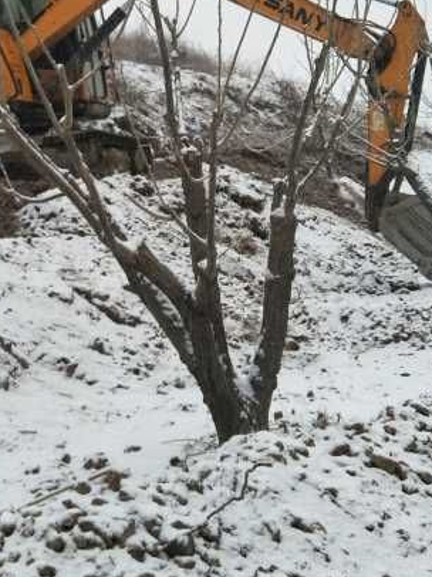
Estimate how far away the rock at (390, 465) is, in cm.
390.8
